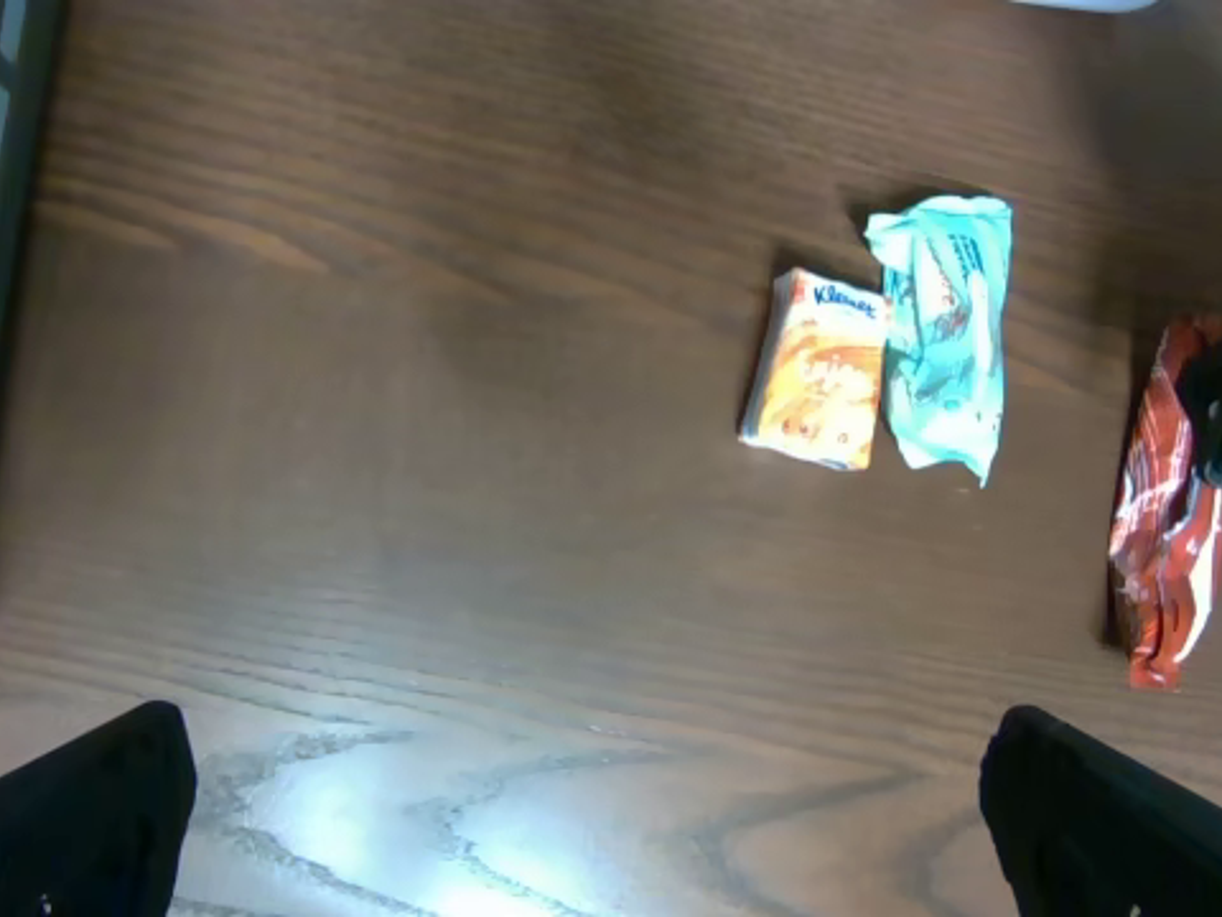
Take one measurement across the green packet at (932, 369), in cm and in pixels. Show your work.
Actual span: about 11.1 cm
Opposite edges: (929, 465), (940, 197)
Span in the image = sqrt((940 - 929)^2 + (465 - 197)^2) = 268 px
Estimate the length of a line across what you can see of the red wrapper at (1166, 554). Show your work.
Actual span: about 16.8 cm
Opposite edges: (1165, 689), (1169, 327)
Span in the image = sqrt((1169 - 1165)^2 + (689 - 327)^2) = 362 px
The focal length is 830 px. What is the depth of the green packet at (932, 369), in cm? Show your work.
Depth = focal length * actual span / span in the image = 830 * 11.1 / 268 = 34.4 cm
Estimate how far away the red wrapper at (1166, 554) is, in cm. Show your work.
Depth = focal length * actual span / span in the image = 830 * 16.8 / 362 = 38.5 cm
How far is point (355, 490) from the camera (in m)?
0.337
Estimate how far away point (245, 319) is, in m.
0.335
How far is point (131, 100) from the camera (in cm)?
33.3
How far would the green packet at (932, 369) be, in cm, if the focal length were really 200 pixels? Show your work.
Depth = focal length * actual span / span in the image = 200 * 11.1 / 268 = 8.3 cm
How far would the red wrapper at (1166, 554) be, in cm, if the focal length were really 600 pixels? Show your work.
Depth = focal length * actual span / span in the image = 600 * 16.8 / 362 = 27.8 cm
